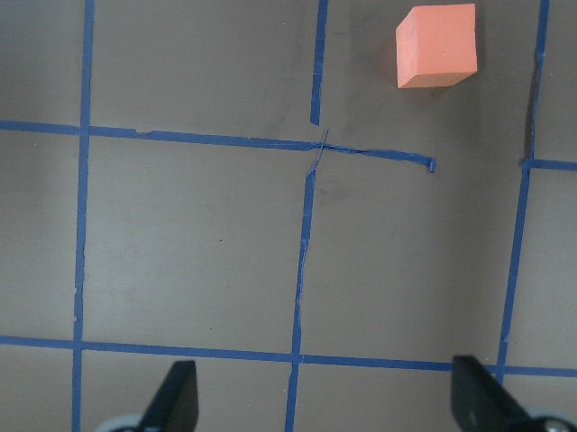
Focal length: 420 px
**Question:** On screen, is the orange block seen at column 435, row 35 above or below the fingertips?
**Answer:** above

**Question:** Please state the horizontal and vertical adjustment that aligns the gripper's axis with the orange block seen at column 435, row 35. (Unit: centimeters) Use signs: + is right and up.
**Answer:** (+12, +20)

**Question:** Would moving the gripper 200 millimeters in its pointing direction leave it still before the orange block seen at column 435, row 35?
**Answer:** yes

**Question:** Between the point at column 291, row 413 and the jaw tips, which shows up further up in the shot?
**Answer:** the jaw tips

